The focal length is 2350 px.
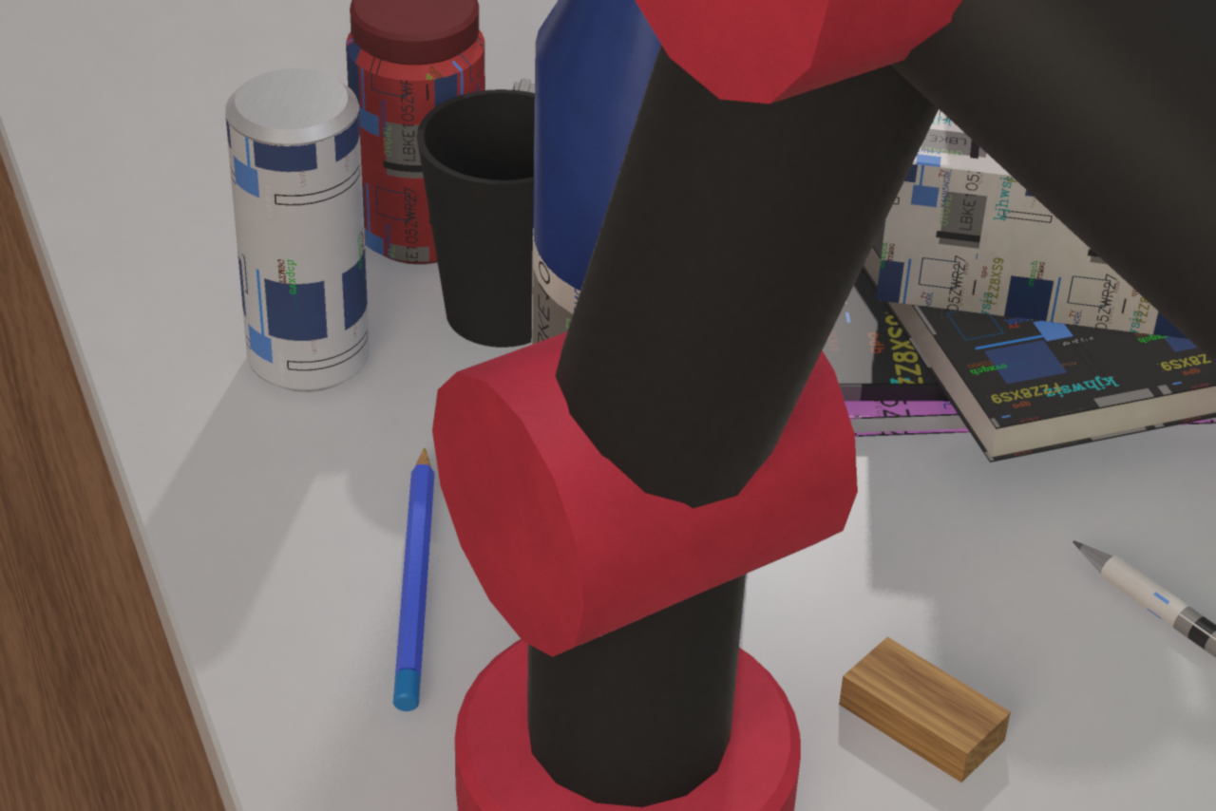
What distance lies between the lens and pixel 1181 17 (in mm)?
502

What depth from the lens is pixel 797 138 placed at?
557 millimetres

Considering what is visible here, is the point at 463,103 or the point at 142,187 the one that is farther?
the point at 142,187

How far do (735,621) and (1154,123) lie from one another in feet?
0.998

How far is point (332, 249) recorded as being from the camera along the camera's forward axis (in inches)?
37.89

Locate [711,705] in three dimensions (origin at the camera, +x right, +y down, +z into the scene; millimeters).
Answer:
(34, 99, 779)

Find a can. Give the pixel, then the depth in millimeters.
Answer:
[299, 227], 949 millimeters

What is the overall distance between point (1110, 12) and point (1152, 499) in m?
0.502

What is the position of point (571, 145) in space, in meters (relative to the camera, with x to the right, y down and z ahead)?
(-0.012, -0.086, 0.780)

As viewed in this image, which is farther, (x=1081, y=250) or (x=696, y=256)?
(x=1081, y=250)

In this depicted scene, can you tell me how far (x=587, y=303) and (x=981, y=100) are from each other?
172 millimetres

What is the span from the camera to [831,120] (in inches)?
21.71

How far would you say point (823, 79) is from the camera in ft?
1.669

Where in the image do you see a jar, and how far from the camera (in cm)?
(394, 100), 101.9 cm

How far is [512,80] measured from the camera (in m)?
1.205

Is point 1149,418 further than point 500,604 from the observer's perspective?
Yes

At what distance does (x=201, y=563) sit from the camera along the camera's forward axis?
36.52 inches

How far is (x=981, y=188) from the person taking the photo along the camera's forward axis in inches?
37.84

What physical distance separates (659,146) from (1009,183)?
39.9 cm
